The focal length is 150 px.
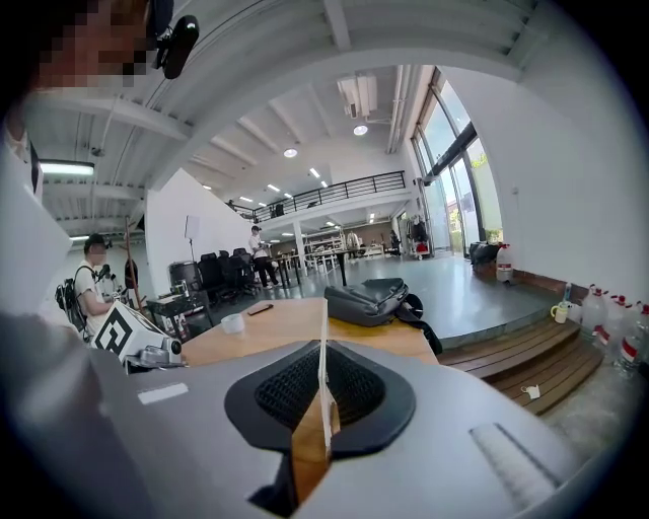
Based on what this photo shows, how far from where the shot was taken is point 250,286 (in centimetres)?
336.4

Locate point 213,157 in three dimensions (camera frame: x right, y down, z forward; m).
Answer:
(-3.782, -3.560, 3.864)

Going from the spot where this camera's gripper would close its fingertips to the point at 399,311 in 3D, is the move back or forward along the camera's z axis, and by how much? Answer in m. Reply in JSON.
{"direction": "forward", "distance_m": 0.458}

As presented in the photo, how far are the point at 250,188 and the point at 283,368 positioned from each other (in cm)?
692.6

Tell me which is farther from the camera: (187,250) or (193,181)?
(193,181)

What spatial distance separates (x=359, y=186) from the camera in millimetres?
5540

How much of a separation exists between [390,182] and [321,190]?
107.74 inches

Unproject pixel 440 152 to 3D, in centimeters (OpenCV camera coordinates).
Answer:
(290.5, -280.2, 282.8)

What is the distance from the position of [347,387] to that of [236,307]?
287.2cm

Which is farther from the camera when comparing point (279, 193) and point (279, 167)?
point (279, 193)

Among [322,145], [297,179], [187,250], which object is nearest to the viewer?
[187,250]

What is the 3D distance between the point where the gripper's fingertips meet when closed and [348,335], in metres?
0.459

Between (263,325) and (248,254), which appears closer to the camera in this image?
(263,325)

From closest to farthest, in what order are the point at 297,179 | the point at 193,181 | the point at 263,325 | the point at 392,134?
the point at 263,325 < the point at 193,181 < the point at 392,134 < the point at 297,179

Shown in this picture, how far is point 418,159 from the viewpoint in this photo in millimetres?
4000

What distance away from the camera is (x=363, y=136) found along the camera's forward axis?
4.642 m

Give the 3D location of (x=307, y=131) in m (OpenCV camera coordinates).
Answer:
(-0.609, -4.474, 4.230)

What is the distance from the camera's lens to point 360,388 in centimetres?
6.5

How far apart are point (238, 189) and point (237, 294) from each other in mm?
4741

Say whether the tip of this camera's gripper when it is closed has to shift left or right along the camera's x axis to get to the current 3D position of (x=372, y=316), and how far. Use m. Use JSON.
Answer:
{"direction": "right", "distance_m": 0.174}

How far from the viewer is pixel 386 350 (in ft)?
1.275

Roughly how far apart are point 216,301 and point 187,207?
7.648ft

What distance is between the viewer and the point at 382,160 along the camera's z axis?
5.112 meters

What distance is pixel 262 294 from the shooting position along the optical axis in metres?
3.151

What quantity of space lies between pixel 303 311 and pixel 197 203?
164.57 inches

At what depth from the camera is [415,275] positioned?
2719 mm

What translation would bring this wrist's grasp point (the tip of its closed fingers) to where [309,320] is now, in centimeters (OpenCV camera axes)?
(-6.6, 21.1, 56.6)
